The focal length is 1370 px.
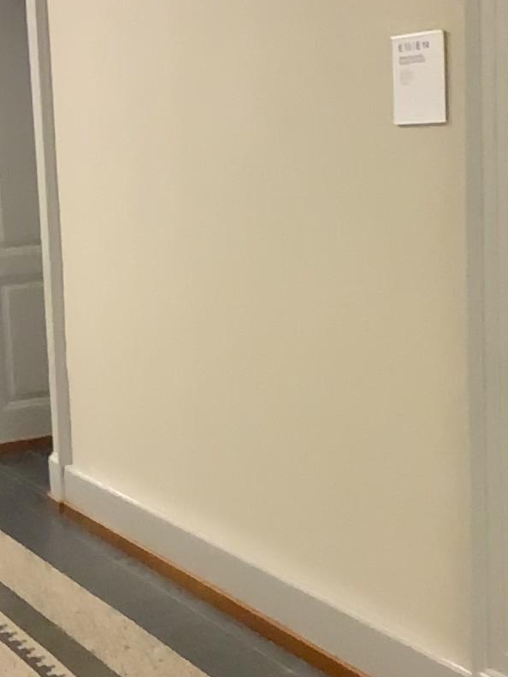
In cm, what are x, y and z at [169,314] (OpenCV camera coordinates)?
(-28, -8, 462)

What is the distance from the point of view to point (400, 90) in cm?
333

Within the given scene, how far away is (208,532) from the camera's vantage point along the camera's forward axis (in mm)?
4530

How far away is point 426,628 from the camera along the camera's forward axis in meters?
3.48

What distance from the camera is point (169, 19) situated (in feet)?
14.6

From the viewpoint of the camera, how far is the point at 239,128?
13.4 feet

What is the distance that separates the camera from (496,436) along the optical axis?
3.12 m

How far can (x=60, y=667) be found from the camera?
399 centimetres

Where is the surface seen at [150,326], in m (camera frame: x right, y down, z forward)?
(-0.36, -0.04, 4.77)

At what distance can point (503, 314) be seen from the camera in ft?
9.92

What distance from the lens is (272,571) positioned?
4.16 m
